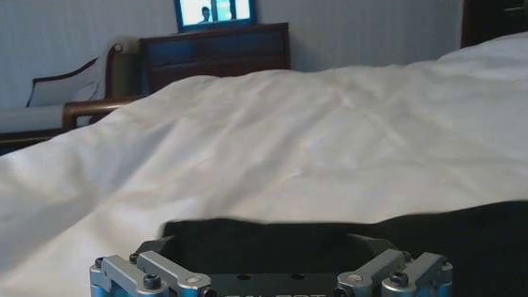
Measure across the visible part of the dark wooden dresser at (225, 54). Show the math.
Physical span ≈ 115.3 cm
Edges: (141, 66), (288, 46)
Span in the image = √((288 - 141)² + (66 - 46)²) = 148 px
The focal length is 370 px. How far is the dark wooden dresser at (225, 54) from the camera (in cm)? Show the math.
Distance = focal length · physical span / span in the image = 370 · 115.3 / 148 = 288.2 cm
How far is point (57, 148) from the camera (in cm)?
42.9
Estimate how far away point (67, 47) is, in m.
3.341
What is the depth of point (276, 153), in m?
0.420
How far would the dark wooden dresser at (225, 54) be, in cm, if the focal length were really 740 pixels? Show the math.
Distance = focal length · physical span / span in the image = 740 · 115.3 / 148 = 576.5 cm
